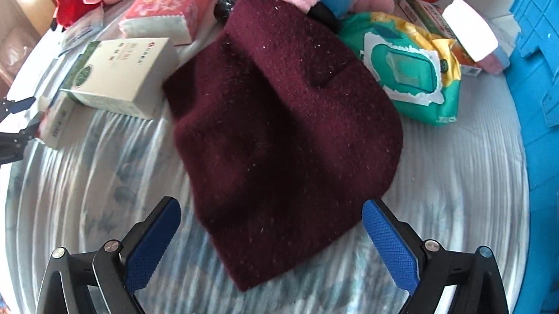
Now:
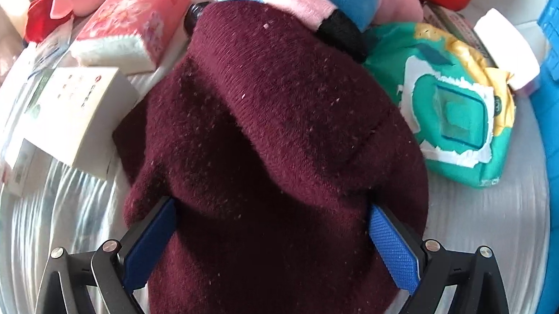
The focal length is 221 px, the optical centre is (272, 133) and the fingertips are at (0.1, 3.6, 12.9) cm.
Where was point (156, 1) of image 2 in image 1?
out of view
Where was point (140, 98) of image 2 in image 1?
[182, 61]
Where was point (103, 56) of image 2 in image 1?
[149, 30]
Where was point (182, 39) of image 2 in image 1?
[211, 22]
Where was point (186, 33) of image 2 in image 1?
[215, 17]
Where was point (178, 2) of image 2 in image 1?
out of view
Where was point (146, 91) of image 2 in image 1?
[189, 56]
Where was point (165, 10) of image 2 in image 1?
out of view
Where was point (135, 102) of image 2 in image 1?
[177, 65]
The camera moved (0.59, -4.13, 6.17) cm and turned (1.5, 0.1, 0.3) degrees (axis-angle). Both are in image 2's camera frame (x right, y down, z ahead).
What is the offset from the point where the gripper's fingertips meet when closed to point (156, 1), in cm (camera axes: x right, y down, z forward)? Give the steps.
Match in image 1: out of view, so can't triangulate
Estimated depth ≈ 13.8 cm
Right of the camera ≈ -9.4 cm
Down from the camera ≈ -10.7 cm
From the fingertips = (right, down, depth) - fingertips = (-9.4, -10.7, 13.8) - (0.1, 3.6, 12.9) = (-9.5, -14.3, 0.9) cm
If I closed now, would that point be between the fingertips? no
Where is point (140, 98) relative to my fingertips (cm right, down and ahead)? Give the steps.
Match in image 1: (182, 61)
Lens distortion: too large to triangulate
Estimated depth ≈ 14.7 cm
Right of the camera ≈ -10.1 cm
Down from the camera ≈ -2.7 cm
From the fingertips = (right, down, depth) - fingertips = (-10.1, -2.7, 14.7) - (0.1, 3.6, 12.9) = (-10.2, -6.3, 1.8) cm
If I closed now, would that point be between the fingertips? no
